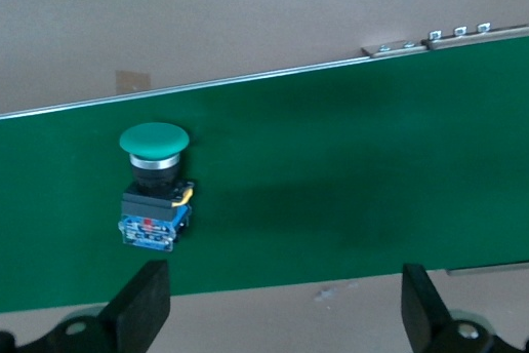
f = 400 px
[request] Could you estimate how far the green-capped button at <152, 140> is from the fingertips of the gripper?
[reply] Approx. 0.134 m.
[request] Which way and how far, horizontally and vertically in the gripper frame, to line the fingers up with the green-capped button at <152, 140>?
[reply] 0.090 m left, then 0.043 m up.
